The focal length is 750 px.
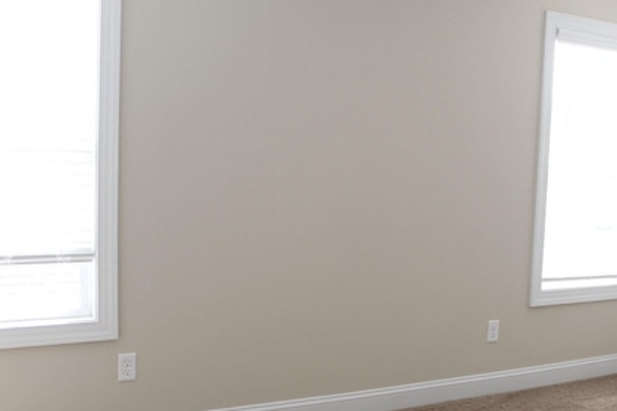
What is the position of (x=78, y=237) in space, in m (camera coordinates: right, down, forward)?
(-1.00, 0.14, 3.35)

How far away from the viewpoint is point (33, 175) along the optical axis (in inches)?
128

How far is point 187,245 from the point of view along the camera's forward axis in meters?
3.50

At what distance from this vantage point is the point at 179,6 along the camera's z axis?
342cm

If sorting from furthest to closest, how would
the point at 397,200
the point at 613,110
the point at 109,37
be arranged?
the point at 613,110
the point at 397,200
the point at 109,37

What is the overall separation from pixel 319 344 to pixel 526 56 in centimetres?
205

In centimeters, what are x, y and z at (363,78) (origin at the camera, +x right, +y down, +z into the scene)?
(28, -65, 385)

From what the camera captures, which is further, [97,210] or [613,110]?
[613,110]

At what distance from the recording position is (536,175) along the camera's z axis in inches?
173

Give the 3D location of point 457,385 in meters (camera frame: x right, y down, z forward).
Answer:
(0.86, 1.03, 4.22)

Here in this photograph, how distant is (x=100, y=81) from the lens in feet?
10.8

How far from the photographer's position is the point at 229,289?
3.60 meters

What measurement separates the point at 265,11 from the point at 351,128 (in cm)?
72

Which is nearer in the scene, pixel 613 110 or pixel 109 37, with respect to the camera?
pixel 109 37

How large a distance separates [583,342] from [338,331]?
1.83 metres

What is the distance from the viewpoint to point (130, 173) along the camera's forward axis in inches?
133

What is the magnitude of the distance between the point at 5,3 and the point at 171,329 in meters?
1.55

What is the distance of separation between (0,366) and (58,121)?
1.06m

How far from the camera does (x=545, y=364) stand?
455 cm

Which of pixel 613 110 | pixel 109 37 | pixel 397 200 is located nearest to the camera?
pixel 109 37

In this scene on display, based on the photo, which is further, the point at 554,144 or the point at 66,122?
the point at 554,144

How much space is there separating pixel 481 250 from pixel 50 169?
2345 mm

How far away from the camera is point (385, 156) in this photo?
3941mm
